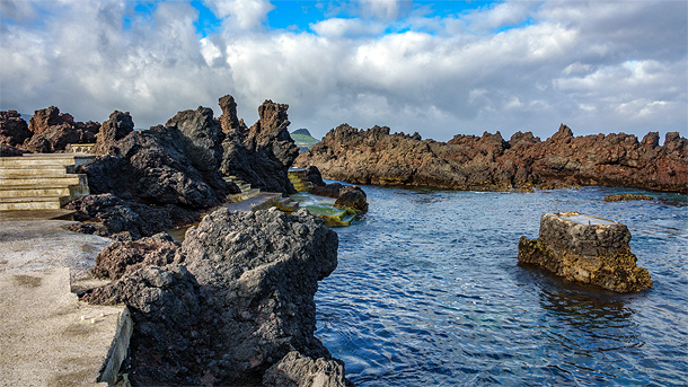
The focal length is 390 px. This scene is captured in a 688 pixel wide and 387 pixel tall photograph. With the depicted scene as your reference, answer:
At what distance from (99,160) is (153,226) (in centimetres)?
237

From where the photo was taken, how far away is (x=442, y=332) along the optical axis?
7.43m

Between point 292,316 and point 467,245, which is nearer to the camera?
point 292,316

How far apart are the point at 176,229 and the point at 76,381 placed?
7922mm

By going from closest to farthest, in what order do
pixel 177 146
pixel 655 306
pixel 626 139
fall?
pixel 655 306
pixel 177 146
pixel 626 139

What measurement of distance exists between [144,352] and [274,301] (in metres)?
1.19

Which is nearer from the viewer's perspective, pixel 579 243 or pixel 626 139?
pixel 579 243

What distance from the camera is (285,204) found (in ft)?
56.7

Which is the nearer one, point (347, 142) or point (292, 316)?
point (292, 316)

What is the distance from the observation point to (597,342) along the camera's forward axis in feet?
23.9

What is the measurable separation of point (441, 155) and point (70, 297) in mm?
59265

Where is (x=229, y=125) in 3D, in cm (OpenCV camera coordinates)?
(-1158, -684, 3950)

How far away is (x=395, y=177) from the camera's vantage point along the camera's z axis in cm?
5328

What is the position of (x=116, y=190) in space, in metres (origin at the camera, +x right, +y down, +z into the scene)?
(-5.94, -0.09, 10.21)

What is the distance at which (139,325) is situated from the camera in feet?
10.8

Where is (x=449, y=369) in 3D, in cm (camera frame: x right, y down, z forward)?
(164, 273, 607)

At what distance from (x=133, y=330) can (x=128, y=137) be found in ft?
31.4

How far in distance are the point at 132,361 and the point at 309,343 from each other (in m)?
1.66

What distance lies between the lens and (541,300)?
373 inches

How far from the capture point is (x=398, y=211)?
26.0m

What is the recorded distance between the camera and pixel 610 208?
91.1 feet

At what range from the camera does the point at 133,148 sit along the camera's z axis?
11031mm

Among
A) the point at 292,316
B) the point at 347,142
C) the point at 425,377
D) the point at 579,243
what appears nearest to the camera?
the point at 292,316
